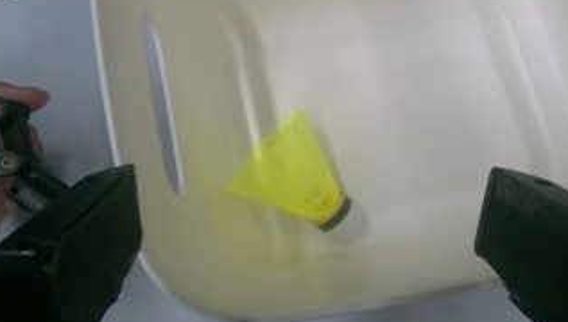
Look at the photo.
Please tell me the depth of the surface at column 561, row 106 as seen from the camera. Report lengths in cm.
25.8

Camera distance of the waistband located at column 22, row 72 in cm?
Not in the image

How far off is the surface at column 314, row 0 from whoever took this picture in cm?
27.9

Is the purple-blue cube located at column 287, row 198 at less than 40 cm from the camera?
Not in frame

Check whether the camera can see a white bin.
Yes

